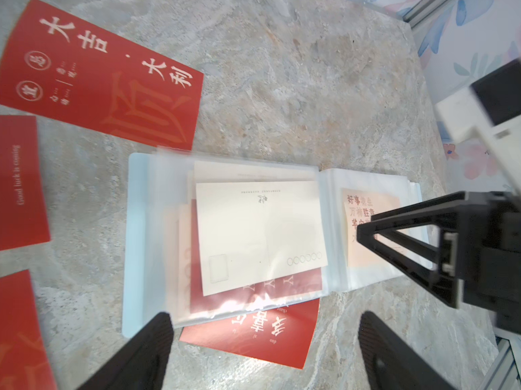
A speaker who always confuses left and right asks for 'the left one' of the white-backed card at [259, 232] and the open photo album at [137, 232] in this picture. Which do they actually want, the white-backed card at [259, 232] or the open photo album at [137, 232]?

The white-backed card

Tapping the open photo album at [137, 232] on its left side as the camera sees it: will that move the open photo album at [137, 232] away from the white-backed card at [259, 232]?

No

